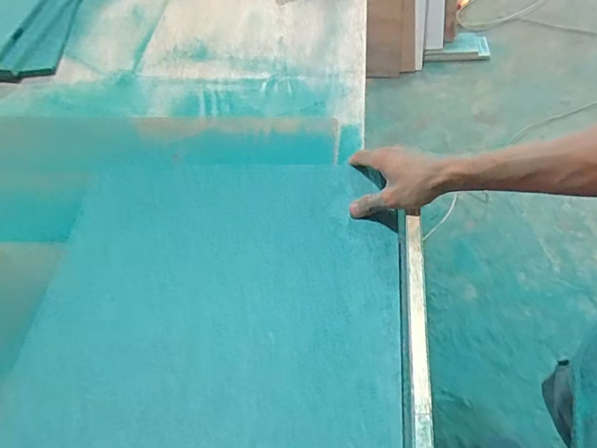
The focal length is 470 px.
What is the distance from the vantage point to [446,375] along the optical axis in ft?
4.02

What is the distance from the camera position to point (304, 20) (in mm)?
822

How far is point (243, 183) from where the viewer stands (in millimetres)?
620

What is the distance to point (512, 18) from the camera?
1.87 m

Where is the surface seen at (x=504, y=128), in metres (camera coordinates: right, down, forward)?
(0.762, -0.352, 1.613)

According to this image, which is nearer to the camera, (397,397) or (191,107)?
(397,397)

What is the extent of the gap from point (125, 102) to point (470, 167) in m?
0.55

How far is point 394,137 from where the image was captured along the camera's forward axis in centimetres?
163.2

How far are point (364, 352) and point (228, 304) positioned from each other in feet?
0.53

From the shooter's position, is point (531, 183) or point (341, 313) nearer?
point (531, 183)

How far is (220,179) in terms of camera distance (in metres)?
0.63

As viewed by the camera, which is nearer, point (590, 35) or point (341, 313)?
point (341, 313)

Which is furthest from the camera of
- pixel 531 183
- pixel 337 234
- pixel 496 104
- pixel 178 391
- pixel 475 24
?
pixel 475 24

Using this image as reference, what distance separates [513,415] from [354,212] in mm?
905

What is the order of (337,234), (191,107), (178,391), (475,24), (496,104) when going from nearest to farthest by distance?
(178,391) < (337,234) < (191,107) < (496,104) < (475,24)

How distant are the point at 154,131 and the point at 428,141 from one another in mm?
1115

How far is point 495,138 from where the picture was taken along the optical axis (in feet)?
5.27

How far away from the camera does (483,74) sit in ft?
5.72

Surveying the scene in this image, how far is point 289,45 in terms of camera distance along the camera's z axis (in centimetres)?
79.2

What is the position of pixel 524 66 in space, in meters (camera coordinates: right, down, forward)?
(0.901, -0.631, 1.717)

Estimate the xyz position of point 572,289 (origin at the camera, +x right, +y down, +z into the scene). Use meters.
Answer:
(0.816, 0.198, 1.300)

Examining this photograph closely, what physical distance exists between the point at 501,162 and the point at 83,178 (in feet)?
1.81

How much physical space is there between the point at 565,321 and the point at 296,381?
41.55 inches
